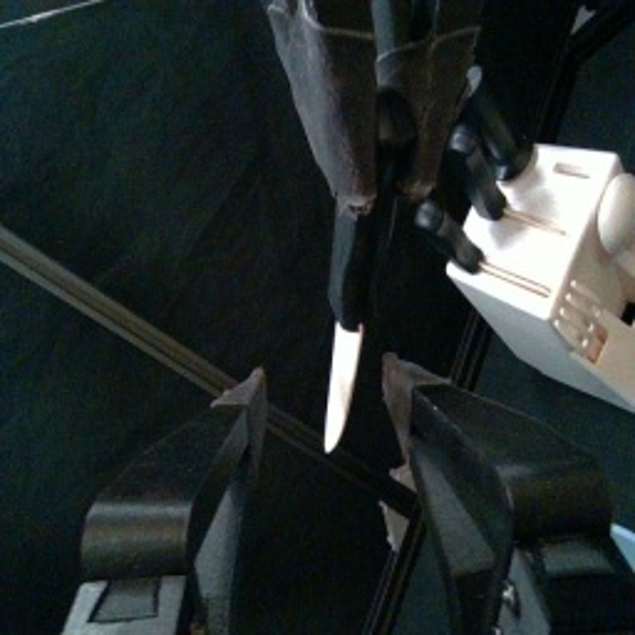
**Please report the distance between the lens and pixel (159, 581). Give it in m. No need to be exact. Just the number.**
0.07

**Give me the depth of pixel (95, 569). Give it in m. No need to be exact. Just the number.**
0.07

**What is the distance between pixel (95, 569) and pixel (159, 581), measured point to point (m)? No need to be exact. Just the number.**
0.01

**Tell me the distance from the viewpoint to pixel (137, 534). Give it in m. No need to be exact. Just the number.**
0.07

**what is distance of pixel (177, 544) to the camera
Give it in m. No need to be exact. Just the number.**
0.07

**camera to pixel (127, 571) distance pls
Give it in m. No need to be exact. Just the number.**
0.07

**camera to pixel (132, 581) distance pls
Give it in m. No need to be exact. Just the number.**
0.07

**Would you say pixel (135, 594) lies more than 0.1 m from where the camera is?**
No.

